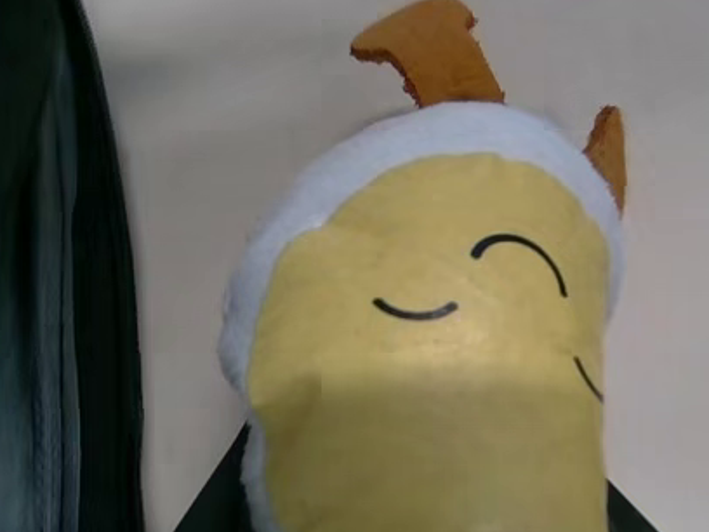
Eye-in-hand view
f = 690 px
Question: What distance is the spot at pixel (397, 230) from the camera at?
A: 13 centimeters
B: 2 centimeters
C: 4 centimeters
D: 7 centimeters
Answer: D

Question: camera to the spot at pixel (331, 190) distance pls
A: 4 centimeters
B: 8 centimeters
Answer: B

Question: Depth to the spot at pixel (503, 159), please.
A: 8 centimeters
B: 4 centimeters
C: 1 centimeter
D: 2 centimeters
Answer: A

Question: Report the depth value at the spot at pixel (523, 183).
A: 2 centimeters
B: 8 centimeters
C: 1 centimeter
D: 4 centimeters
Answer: B

